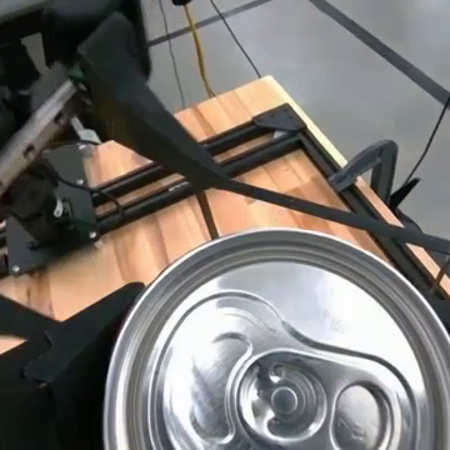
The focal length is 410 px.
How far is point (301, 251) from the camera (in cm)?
8.1
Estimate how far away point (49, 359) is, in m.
0.06
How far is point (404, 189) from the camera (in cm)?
83.4
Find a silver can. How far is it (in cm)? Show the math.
Pixel: (285, 351)
Endpoints: (119, 339), (449, 339)
Size in pixels = 449 - 119 = 330 px
Real size ~ 5.9 cm
Depth = focal length * real size / size in pixels = 410 * 5.9 / 330 = 7.3 cm
